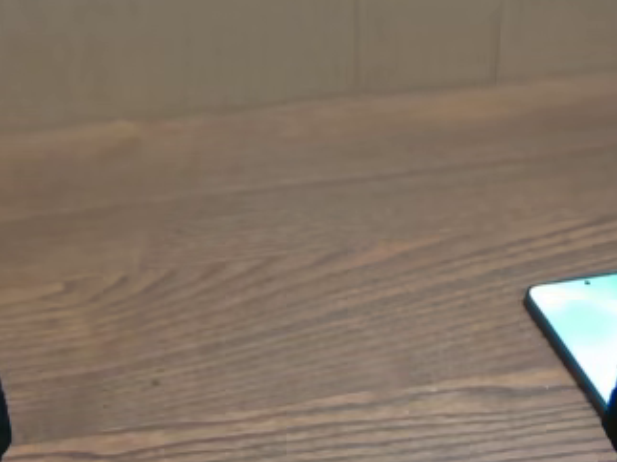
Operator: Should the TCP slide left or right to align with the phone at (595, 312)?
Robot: right
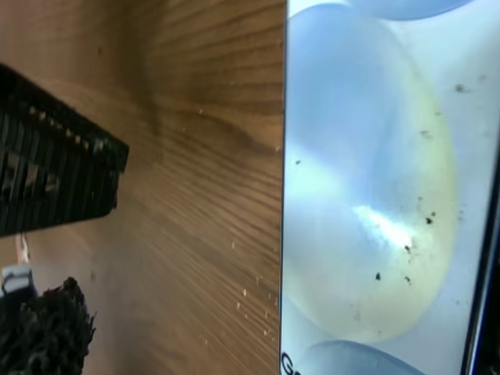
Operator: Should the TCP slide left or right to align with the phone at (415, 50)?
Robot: right
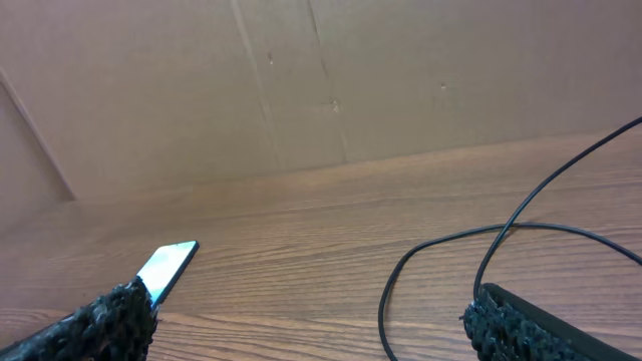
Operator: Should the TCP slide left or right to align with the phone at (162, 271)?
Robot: left
